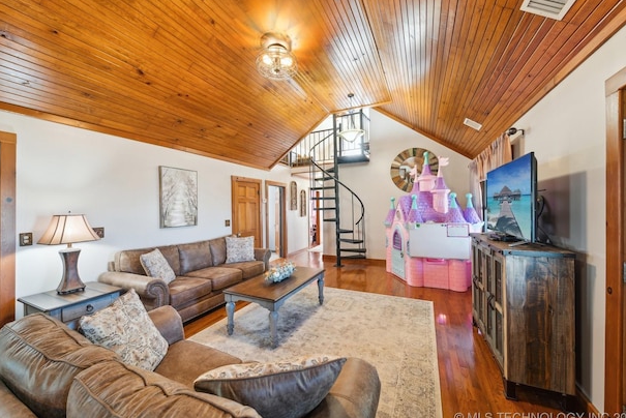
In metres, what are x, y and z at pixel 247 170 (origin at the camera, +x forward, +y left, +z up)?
(5.33, 1.39, 0.82)

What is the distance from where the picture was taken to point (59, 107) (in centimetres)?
250

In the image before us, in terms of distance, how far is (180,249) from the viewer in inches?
143

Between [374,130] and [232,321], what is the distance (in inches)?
201

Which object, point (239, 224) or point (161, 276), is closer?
point (161, 276)

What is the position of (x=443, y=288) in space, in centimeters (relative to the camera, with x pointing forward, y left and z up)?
(409, -213, -129)

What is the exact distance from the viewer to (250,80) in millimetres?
3205

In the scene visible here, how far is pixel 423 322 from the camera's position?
2.88 metres

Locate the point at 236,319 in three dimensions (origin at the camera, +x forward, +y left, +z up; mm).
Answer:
(3053, 935, -1347)

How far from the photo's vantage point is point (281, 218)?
6712 mm

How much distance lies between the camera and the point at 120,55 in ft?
7.50

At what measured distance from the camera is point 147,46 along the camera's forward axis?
2299 millimetres

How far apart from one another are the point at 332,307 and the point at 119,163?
10.7 ft

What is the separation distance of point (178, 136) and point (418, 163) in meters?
4.71

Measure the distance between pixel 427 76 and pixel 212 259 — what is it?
393 centimetres

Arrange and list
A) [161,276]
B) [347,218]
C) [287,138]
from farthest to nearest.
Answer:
[347,218], [287,138], [161,276]

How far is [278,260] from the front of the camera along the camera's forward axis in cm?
625

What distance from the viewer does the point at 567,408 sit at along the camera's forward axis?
1659 millimetres

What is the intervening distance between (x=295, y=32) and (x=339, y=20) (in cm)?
47

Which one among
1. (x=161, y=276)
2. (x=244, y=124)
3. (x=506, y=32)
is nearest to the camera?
(x=506, y=32)

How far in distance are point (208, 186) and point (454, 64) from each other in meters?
3.91

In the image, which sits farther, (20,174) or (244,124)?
(244,124)

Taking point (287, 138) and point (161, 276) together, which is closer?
point (161, 276)
